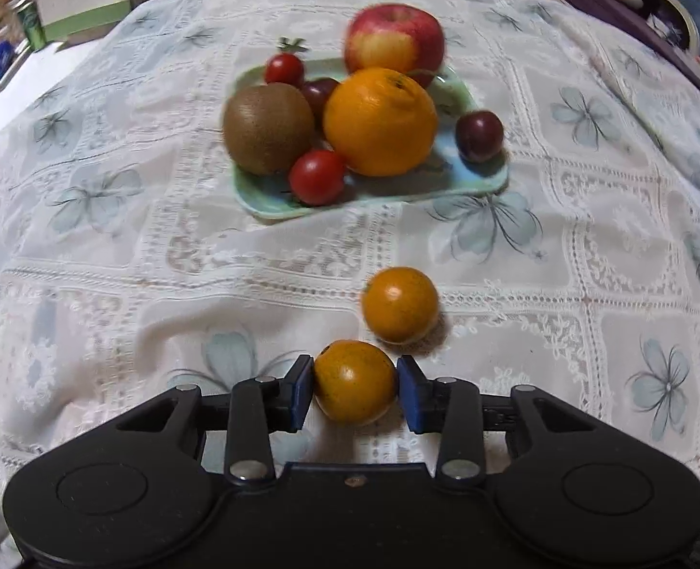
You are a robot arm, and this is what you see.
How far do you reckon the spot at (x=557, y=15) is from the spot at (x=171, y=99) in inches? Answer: roughly 23.5 inches
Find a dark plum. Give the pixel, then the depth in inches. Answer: (x=479, y=136), 8.6 inches
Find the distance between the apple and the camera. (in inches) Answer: About 7.6 inches.
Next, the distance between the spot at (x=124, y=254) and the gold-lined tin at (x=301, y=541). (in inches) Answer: I can't see the gold-lined tin here.
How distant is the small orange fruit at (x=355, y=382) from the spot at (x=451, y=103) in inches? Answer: It comes to 9.4 inches.
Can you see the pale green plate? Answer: yes
